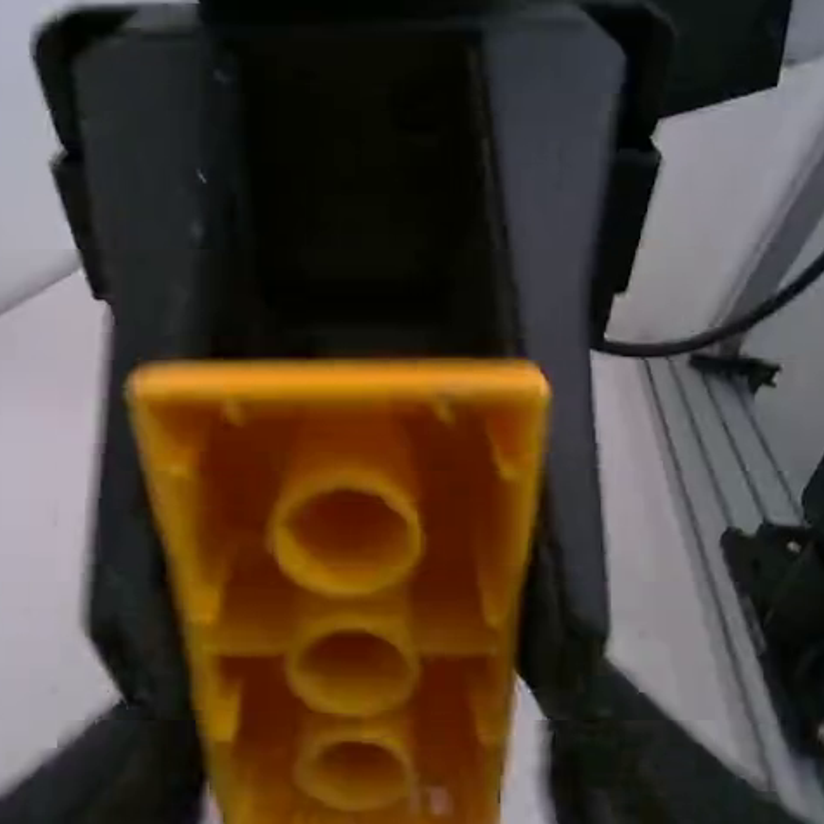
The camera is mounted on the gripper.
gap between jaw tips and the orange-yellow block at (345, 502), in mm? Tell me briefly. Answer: Right now, the orange-yellow block at (345, 502) is 41 millimetres from the gripper tips.
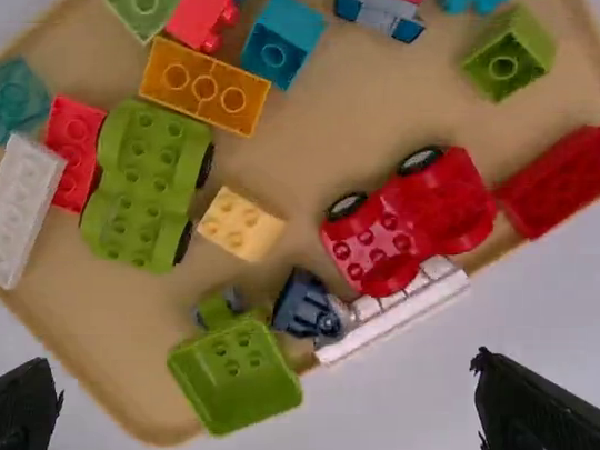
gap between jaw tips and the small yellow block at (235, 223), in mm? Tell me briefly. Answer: Right now, the small yellow block at (235, 223) is 162 millimetres from the gripper tips.
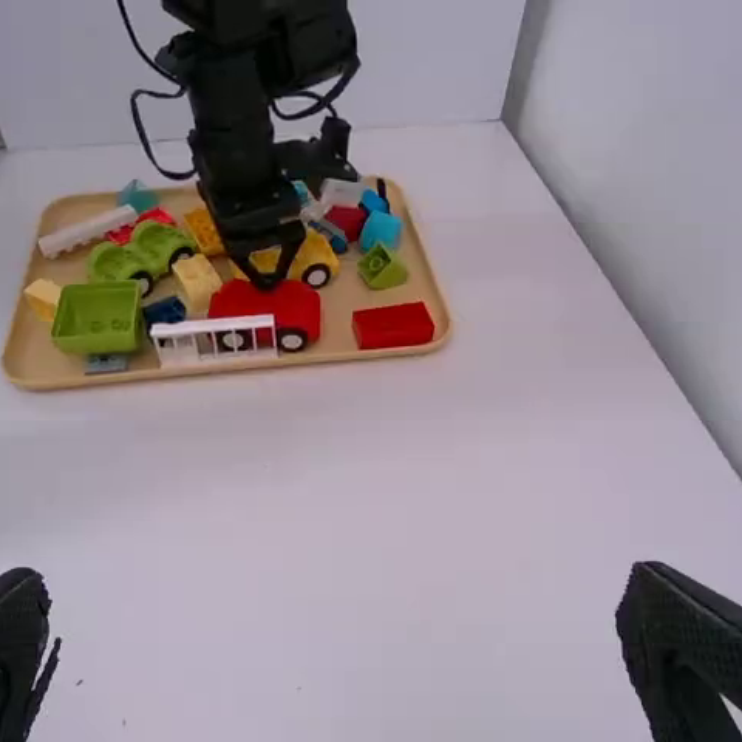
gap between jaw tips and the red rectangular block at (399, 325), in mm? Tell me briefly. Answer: Right now, the red rectangular block at (399, 325) is 429 millimetres from the gripper tips.
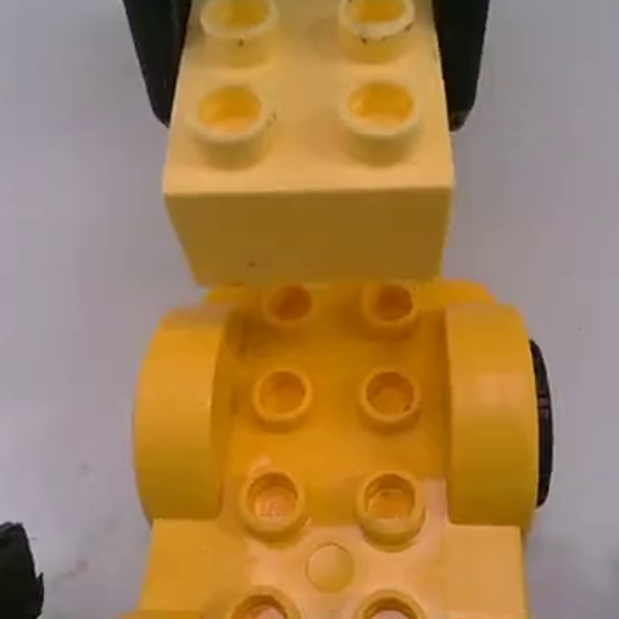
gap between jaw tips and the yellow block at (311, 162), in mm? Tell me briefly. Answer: Right now, the yellow block at (311, 162) is 54 millimetres from the gripper tips.
